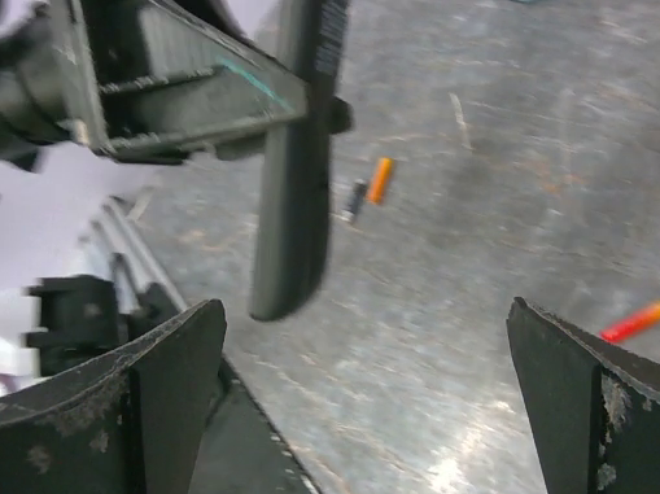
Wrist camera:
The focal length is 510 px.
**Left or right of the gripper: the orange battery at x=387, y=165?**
Right

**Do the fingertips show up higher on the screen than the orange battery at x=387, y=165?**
No

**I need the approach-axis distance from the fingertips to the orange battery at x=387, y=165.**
Roughly 11 in

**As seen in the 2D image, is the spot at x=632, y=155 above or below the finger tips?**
Above

